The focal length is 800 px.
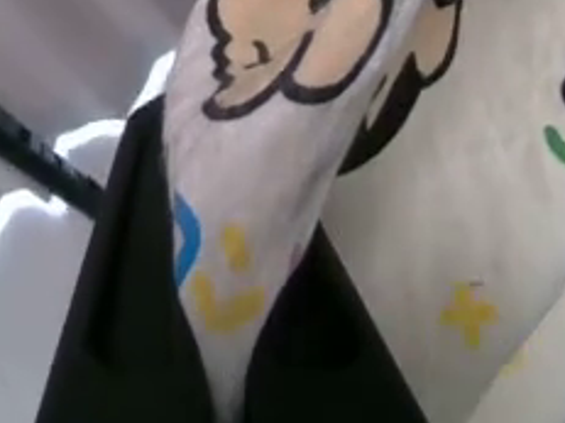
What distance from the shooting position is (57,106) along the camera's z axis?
4.663ft

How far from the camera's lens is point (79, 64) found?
1384 millimetres

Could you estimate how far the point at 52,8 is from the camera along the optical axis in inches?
49.90

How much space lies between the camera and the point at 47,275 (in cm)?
137.2

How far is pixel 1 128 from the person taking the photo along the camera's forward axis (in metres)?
0.601
